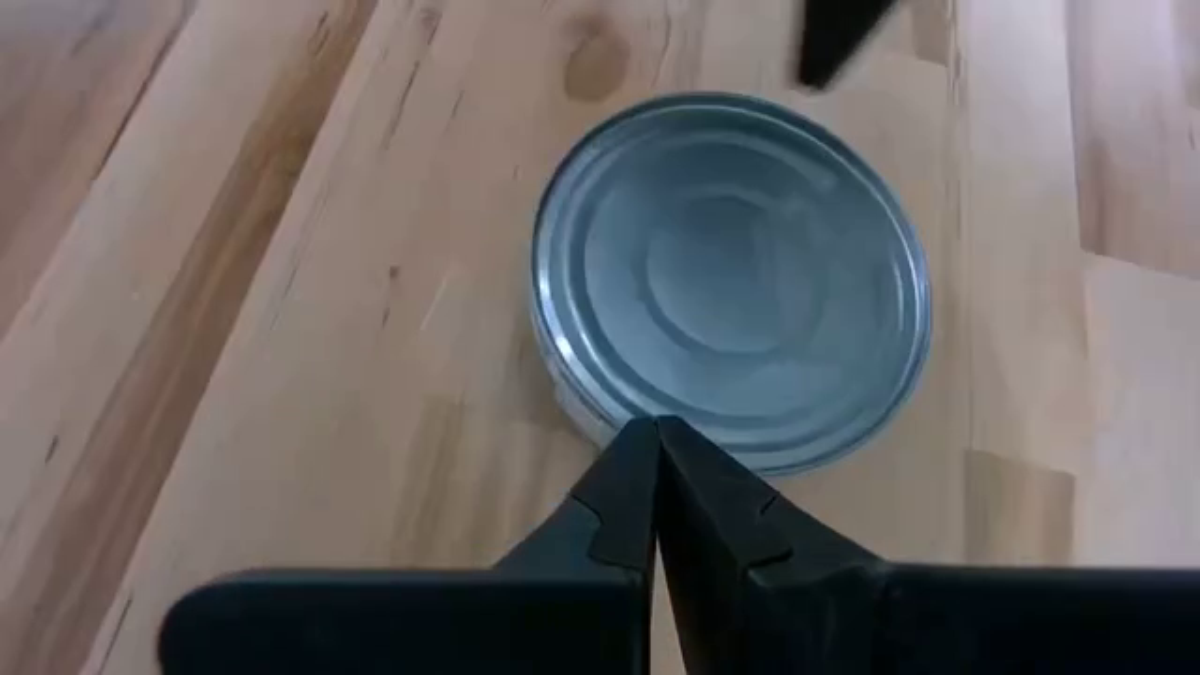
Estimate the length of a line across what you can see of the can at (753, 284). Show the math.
Real size ≈ 8.6 cm
Edge pixels: (533, 244), (929, 317)
Apparent size = √((929 − 533)² + (317 − 244)²) = 403 px
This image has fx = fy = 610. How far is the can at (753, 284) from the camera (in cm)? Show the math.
Distance = focal length × real size ÷ apparent size = 610 × 8.6 ÷ 403 = 13.0 cm
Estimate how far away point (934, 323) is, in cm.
16.6
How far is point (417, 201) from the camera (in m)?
0.156
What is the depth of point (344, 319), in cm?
14.4
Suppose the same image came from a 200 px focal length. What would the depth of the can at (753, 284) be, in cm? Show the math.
Distance = focal length × real size ÷ apparent size = 200 × 8.6 ÷ 403 = 4.3 cm
